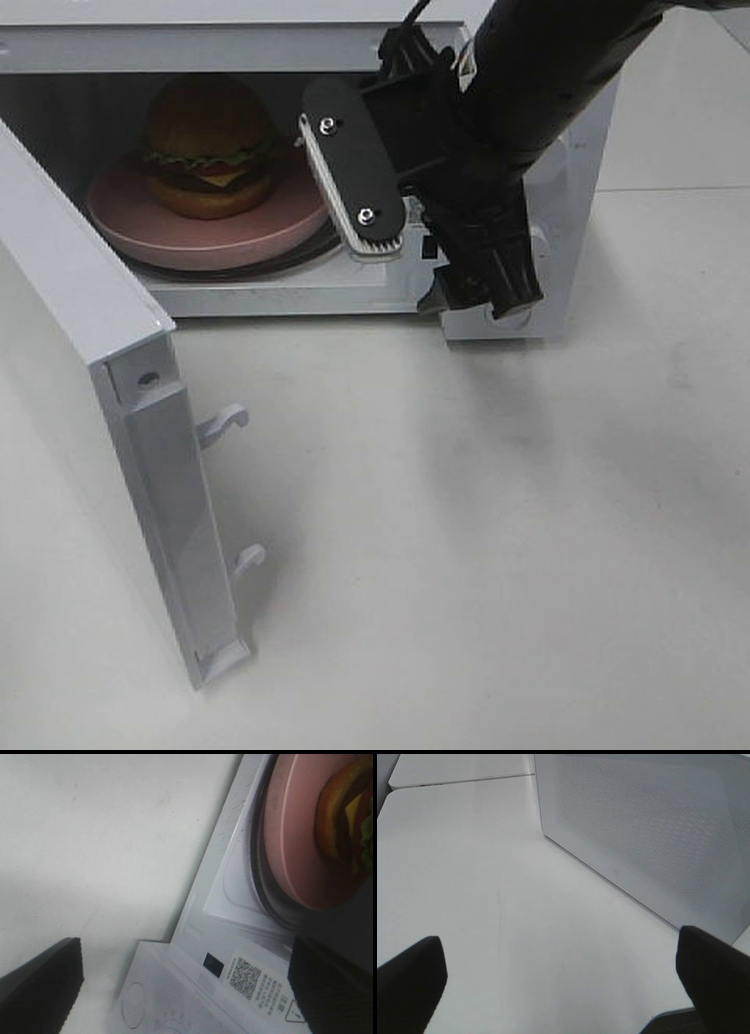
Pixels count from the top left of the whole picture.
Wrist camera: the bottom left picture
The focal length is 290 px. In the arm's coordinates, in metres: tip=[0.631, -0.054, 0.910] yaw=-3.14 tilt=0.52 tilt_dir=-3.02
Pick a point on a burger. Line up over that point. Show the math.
Burger: at (347, 817)
Spot straight below the gripper: (91, 870)
Gap right in the image ≈ 0.234 m
Gap up in the image ≈ 0.044 m
Image right, in the arm's axes = (cos(yaw), sin(yaw)) = (cos(-3.14), sin(-3.14)) = (-1.000, -0.002)
Image up, in the arm's axes = (-sin(yaw), cos(yaw)) = (0.002, -1.000)
Move = gap right · image right + gap up · image up = 0.234 · (-1.000, -0.002) + 0.044 · (0.002, -1.000) = (-0.234, -0.044) m
Target = tip + move = (0.631, -0.054) + (-0.234, -0.044) = (0.397, -0.098) m
Length of the move = √((-0.234)² + (-0.044)²) = 0.238 m
Lined up to begin with (within 0.02 m)? 0.238 ≥ 0.02, so no
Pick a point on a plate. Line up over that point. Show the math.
Plate: at (292, 842)
Spot straight below the gripper: (91, 870)
Gap right in the image ≈ 0.194 m
Gap up in the image ≈ 0.018 m
Image right, in the arm's axes = (cos(yaw), sin(yaw)) = (cos(-3.14), sin(-3.14)) = (-1.000, -0.002)
Image up, in the arm's axes = (-sin(yaw), cos(yaw)) = (0.002, -1.000)
Move = gap right · image right + gap up · image up = 0.194 · (-1.000, -0.002) + 0.018 · (0.002, -1.000) = (-0.194, -0.018) m
Target = tip + move = (0.631, -0.054) + (-0.194, -0.018) = (0.437, -0.072) m
Length of the move = √((-0.194)² + (-0.018)²) = 0.195 m
Lined up to begin with (within 0.02 m)? 0.195 ≥ 0.02, so no
